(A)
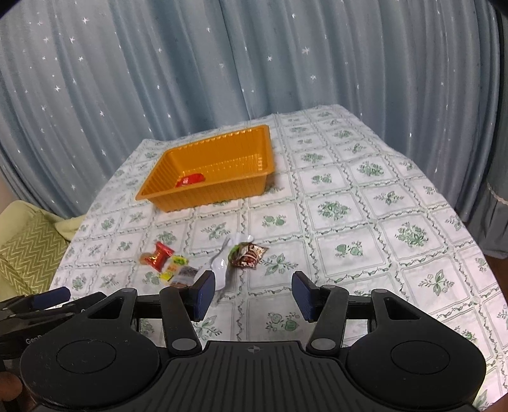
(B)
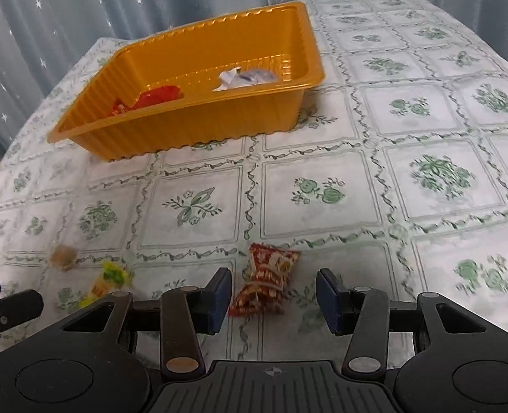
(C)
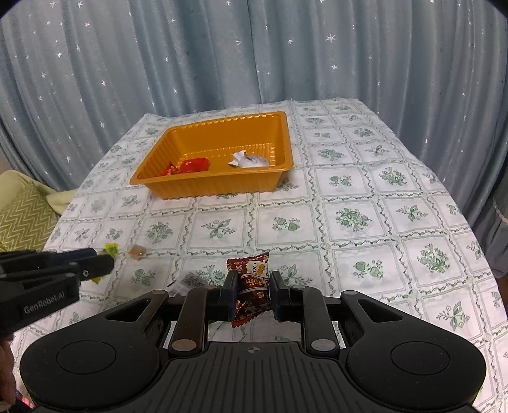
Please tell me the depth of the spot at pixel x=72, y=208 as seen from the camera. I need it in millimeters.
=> approx. 465 mm
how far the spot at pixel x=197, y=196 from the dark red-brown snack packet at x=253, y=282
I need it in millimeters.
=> approx. 302 mm
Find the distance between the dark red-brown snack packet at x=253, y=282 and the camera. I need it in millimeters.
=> approx. 137 mm
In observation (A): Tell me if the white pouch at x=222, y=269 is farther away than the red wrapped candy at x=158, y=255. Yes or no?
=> no
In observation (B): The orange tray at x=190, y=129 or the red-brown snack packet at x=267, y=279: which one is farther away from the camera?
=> the orange tray
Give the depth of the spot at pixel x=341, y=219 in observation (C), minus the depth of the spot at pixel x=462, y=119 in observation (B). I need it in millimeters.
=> 98 mm
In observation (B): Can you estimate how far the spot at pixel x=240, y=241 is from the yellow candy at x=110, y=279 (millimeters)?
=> approx. 103 mm
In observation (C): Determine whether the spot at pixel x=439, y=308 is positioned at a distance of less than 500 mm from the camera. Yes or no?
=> yes
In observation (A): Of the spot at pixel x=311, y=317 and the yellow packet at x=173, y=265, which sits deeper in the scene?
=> the yellow packet at x=173, y=265
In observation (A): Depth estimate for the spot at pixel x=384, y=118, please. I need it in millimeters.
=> approx. 838 mm
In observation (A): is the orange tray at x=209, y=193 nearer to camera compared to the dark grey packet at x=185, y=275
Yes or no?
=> no
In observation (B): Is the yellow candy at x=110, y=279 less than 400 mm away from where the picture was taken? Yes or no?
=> yes
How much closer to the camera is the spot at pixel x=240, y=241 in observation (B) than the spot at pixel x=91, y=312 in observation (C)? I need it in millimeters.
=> 53 mm
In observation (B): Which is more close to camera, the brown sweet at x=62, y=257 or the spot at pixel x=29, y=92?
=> the brown sweet at x=62, y=257
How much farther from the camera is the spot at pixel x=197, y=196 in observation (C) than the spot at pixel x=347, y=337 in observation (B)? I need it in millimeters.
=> 252 mm
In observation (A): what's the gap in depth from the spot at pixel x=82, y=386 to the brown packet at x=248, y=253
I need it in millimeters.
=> approx. 298 mm
